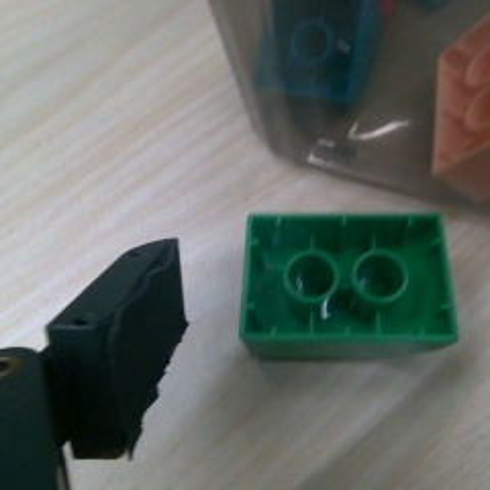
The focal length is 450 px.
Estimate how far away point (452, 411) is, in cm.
11.2
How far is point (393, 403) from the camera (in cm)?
11.4
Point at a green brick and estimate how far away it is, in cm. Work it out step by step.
Pixel: (348, 284)
Edges: (243, 286), (450, 286)
Size in pixels = 450 - 243 = 207 px
True size ~ 4.8 cm
Distance from the camera = focal length * true size / size in pixels = 450 * 4.8 / 207 = 10.4 cm
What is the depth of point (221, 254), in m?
0.134
